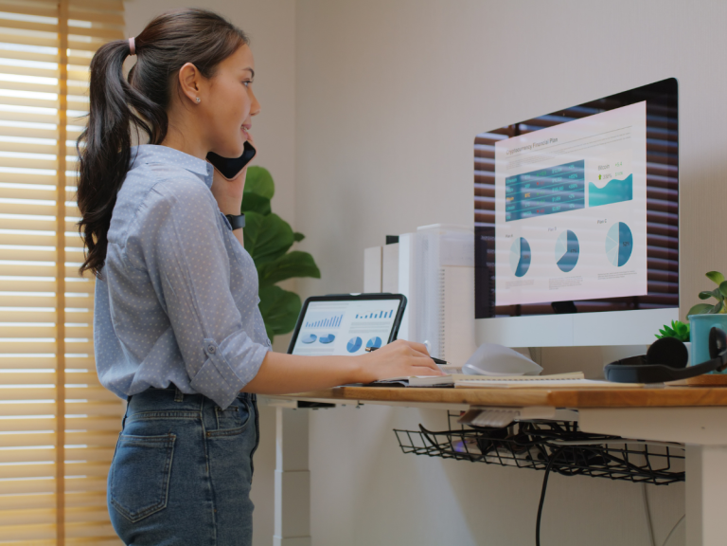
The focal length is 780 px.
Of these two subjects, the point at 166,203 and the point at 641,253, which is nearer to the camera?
the point at 166,203

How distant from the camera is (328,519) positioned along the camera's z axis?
2780mm

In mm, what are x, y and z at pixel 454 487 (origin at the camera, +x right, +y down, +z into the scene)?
(241, 566, 2060)

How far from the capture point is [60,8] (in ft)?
9.79

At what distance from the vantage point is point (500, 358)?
3.99 ft

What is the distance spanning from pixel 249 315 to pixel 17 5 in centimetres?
249

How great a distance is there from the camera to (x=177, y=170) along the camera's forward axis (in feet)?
3.16

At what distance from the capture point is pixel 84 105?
2973 mm

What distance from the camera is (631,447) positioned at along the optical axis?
4.87ft

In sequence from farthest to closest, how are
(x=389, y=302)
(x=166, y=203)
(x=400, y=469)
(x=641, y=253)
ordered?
(x=400, y=469)
(x=389, y=302)
(x=641, y=253)
(x=166, y=203)

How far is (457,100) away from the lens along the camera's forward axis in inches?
84.5

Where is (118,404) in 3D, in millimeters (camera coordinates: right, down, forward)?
(-914, 490, 2901)

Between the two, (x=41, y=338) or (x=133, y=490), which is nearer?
(x=133, y=490)

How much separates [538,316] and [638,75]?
532mm

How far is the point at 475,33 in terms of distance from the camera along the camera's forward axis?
2089 millimetres

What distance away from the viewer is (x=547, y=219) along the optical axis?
4.76 ft

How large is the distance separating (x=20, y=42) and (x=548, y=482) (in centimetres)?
249

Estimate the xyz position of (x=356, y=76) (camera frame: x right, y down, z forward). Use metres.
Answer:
(-0.03, -0.69, 2.74)

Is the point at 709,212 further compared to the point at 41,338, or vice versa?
the point at 41,338

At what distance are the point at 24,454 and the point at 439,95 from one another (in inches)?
77.2

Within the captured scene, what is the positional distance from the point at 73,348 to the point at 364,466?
1.20 meters

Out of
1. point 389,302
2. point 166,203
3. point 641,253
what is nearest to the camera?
point 166,203

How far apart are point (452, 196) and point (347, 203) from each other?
2.33 feet
